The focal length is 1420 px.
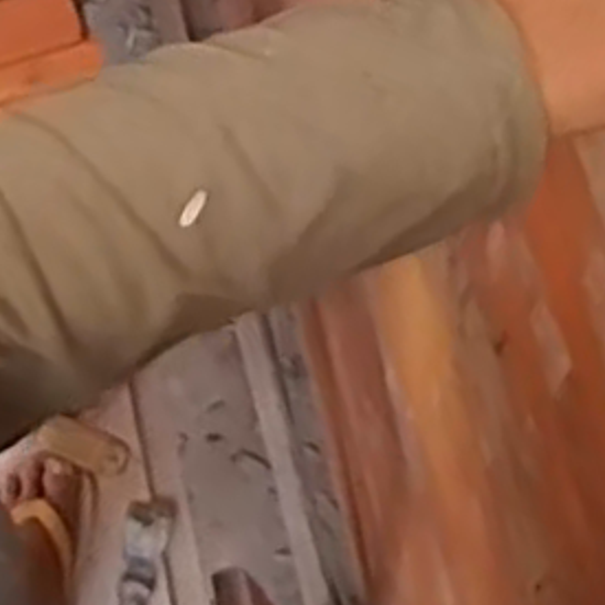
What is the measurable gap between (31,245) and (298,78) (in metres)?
0.083

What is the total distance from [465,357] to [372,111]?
841 mm

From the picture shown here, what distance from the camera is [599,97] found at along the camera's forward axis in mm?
387

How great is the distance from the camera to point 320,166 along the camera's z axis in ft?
1.258

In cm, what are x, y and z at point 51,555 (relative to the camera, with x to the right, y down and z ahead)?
(-23.7, 23.8, 131.6)

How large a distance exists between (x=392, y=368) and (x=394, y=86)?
1.211 metres

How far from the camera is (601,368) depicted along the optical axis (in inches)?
33.16

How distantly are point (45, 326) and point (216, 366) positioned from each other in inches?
84.35

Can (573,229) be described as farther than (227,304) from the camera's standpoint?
Yes

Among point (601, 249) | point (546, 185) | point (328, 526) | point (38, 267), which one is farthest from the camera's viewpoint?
point (328, 526)

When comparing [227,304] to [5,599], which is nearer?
[227,304]

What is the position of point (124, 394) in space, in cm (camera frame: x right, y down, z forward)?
(-18.0, 9.3, 142.3)

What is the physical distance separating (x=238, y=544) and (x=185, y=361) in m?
0.343

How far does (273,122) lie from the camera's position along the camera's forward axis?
378 mm

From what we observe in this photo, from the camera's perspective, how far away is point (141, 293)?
1.269 ft

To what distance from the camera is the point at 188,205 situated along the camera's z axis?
14.85 inches

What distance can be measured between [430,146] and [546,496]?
0.682 m

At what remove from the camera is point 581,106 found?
1.273 ft

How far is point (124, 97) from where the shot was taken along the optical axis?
14.88 inches

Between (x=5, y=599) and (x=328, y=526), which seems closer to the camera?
(x=5, y=599)

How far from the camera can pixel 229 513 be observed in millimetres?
2451

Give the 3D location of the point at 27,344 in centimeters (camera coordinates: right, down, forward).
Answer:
(-7.5, 1.1, 38.3)

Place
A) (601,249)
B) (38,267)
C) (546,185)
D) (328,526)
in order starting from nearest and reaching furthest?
(38,267)
(601,249)
(546,185)
(328,526)
